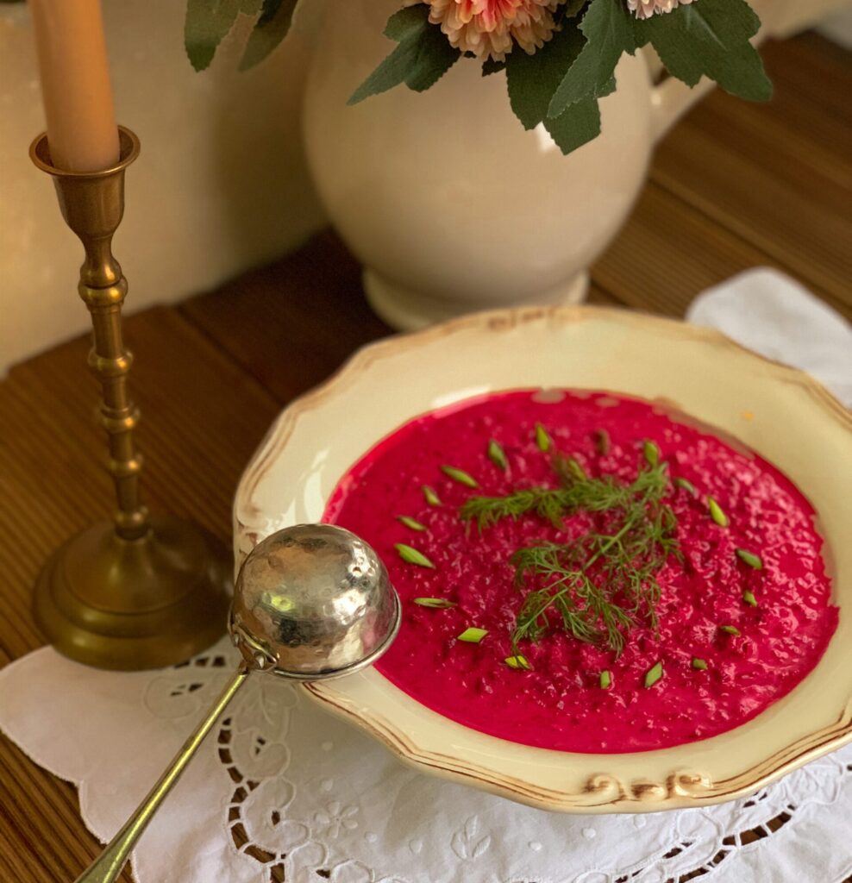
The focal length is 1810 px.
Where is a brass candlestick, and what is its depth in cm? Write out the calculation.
Location: (136, 551)
Opposite edges: (43, 136), (145, 666)
Apparent size = √((145 − 43)² + (666 − 136)²) = 540 px
Actual size ≈ 18.0 cm
Depth = focal length × actual size ÷ apparent size = 1810 × 18.0 ÷ 540 = 60.3 cm
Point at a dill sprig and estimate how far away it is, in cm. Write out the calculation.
Location: (592, 560)
Opposite edges: (516, 653), (646, 444)
Apparent size = √((646 − 516)² + (653 − 444)²) = 246 px
Actual size ≈ 7.9 cm
Depth = focal length × actual size ÷ apparent size = 1810 × 7.9 ÷ 246 = 58.1 cm
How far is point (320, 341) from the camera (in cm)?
73.3
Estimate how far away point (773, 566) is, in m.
0.59
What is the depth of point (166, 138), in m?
0.69
